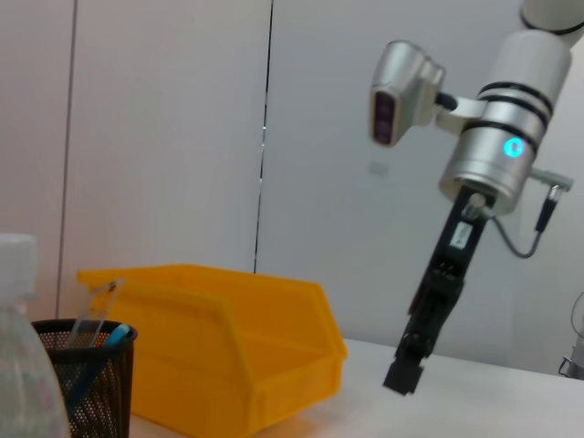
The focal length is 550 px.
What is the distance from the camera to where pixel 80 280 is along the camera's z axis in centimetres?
52.0

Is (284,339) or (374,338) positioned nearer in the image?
(284,339)

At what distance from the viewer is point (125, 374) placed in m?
0.352

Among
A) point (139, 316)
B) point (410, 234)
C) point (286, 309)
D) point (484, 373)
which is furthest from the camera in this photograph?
point (410, 234)

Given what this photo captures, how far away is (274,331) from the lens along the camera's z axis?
552mm

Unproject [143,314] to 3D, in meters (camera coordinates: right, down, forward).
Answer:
(-0.122, 0.080, 0.477)

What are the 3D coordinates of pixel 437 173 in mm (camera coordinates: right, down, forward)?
(224, -71, 825)

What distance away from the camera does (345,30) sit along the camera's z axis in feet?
2.890

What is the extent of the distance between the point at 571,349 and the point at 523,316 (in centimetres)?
20.6

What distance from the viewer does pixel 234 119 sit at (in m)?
0.841

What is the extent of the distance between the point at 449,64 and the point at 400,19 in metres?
0.105

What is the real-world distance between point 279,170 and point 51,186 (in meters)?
0.428

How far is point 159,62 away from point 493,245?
51.7 cm

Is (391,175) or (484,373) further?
(391,175)

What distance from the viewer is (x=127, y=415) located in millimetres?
361

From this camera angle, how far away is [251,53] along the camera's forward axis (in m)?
0.877

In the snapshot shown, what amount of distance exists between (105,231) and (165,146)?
142mm

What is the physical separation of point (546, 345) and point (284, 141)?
1649 millimetres

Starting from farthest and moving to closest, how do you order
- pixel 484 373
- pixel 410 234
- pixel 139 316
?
pixel 410 234
pixel 484 373
pixel 139 316

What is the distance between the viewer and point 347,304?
2.859 ft

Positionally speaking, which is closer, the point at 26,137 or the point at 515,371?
the point at 26,137

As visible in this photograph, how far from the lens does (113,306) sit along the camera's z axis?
50.0 cm

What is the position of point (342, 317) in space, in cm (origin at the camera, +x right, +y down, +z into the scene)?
(8.9, 15.1, 87.4)
